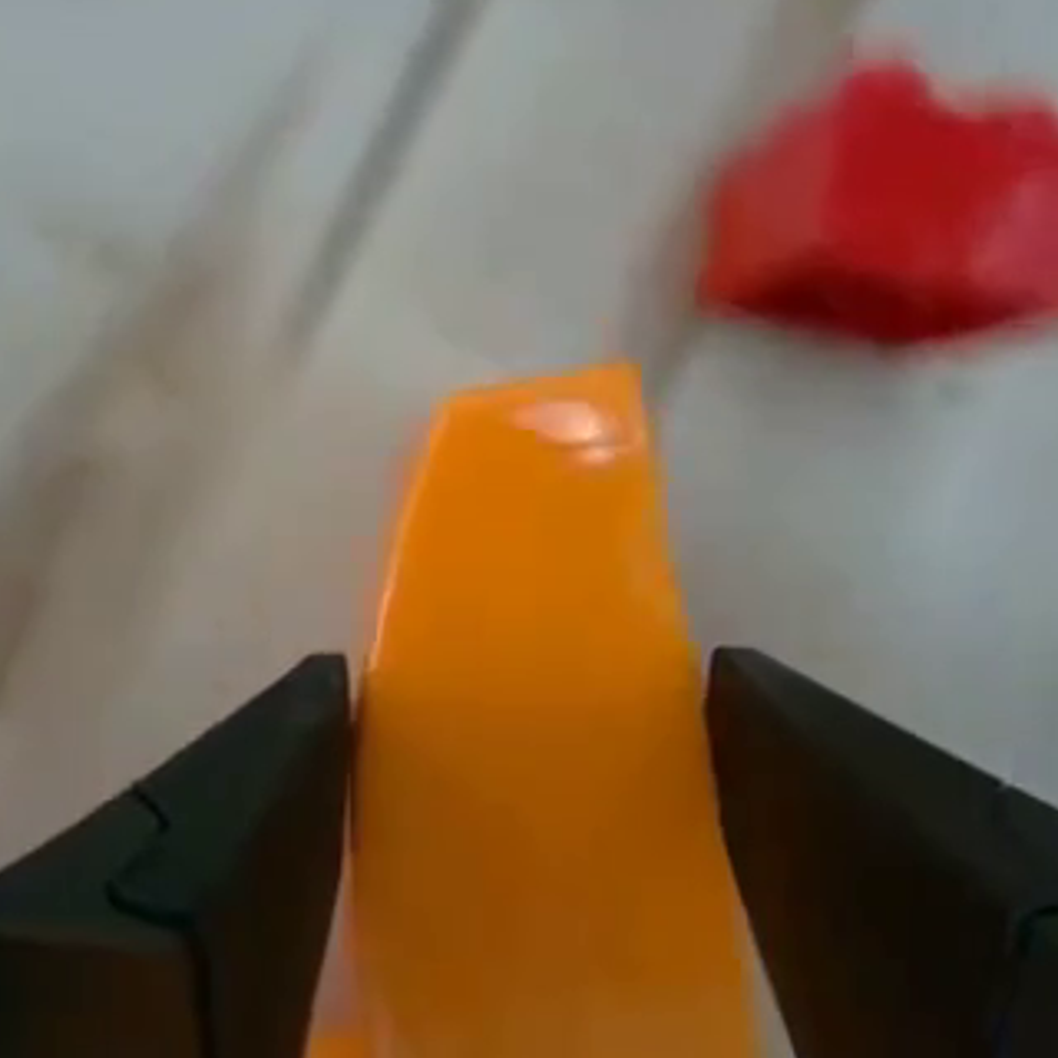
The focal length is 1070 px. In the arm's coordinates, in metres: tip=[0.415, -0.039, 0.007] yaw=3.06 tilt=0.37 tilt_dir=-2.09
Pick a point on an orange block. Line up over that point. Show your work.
Orange block: at (550, 957)
Where the gripper would land: (538, 693)
Error right in the image ≈ -0.001 m
Error up in the image ≈ -0.023 m
Image right, in the arm's axes = (cos(yaw), sin(yaw)) = (cos(3.06), sin(3.06)) = (-0.997, 0.082)
Image up, in the arm's axes = (-sin(yaw), cos(yaw)) = (-0.082, -0.997)
Move = error right × image right + error up × image up = -0.001 × (-0.997, 0.082) + (-0.023) × (-0.082, -0.997) = (0.003, 0.023) m
Target = tip + move = (0.415, -0.039) + (0.003, 0.023) = (0.418, -0.016) m
Distance to move = √(0.003² + 0.023²) = 0.023 m
Already lined up (within 0.02 m)? 0.023 ≥ 0.02, so no
